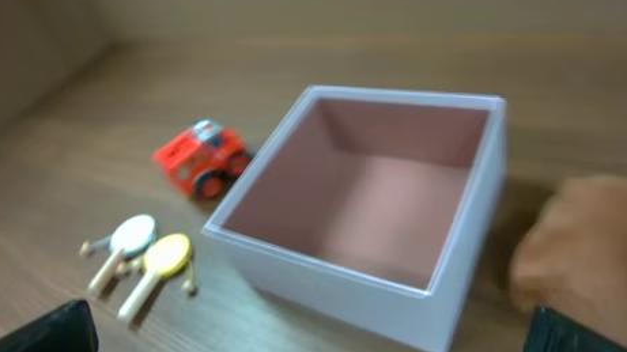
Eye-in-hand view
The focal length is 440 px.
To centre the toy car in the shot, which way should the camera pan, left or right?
left

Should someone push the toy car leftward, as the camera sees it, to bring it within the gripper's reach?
no

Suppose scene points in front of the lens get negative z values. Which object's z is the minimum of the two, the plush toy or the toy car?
the toy car

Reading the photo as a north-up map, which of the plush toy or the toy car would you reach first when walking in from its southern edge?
the plush toy

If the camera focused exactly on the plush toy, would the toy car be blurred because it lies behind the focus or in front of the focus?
behind the focus

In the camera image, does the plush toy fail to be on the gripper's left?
yes

